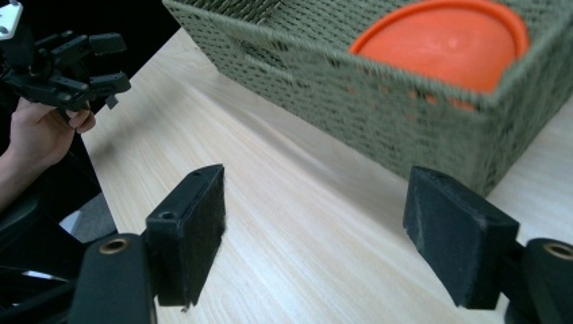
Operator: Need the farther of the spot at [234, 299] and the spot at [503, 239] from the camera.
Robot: the spot at [234, 299]
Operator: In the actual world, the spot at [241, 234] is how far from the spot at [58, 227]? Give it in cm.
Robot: roughly 42.2 cm
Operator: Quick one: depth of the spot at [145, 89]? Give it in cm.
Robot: roughly 53.8 cm
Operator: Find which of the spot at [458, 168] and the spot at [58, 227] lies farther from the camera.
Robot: the spot at [58, 227]
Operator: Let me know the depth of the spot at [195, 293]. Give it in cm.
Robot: roughly 7.5 cm
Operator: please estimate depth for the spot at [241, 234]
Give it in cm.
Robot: roughly 28.5 cm
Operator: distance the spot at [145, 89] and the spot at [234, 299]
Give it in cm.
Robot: roughly 43.6 cm
